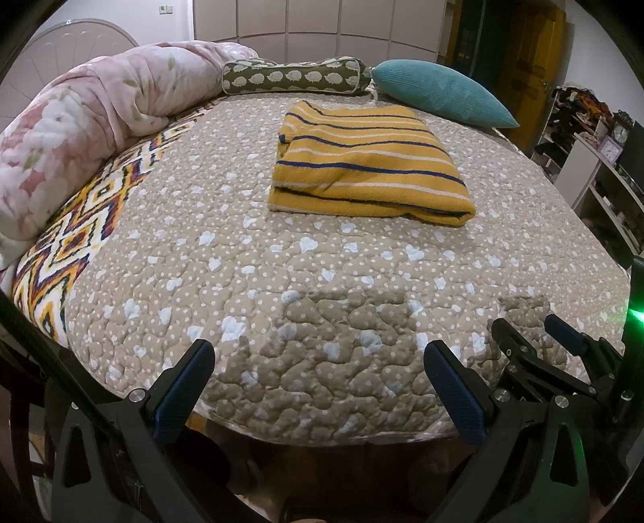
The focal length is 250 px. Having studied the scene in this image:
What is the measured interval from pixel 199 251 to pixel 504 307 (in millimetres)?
288

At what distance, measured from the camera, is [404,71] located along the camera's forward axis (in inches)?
17.28

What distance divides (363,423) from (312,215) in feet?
0.632

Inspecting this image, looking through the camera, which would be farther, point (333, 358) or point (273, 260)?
point (273, 260)

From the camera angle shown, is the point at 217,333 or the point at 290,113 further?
the point at 290,113

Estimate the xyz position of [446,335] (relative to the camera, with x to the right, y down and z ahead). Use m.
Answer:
(0.098, 0.051, 0.170)

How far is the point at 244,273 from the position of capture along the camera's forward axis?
19.1 centimetres

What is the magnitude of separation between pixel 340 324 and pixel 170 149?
41.3 centimetres

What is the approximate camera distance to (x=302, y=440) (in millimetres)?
139

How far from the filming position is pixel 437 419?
0.139m

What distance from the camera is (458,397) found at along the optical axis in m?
0.074

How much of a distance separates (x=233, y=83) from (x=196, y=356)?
0.733m

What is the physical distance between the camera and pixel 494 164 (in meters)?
0.373

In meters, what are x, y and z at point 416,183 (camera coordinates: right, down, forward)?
(0.093, -0.083, 0.216)

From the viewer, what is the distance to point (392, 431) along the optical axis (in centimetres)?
13.9

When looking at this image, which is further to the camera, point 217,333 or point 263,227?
point 263,227

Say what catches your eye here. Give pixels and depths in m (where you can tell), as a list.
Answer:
- teal cushion [438, 92]: 0.454 m
- green patterned bolster [294, 76]: 0.505 m
- pink floral duvet [81, 124]
- beige quilted bed [282, 290]: 0.183 m

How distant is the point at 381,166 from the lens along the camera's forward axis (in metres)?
0.229
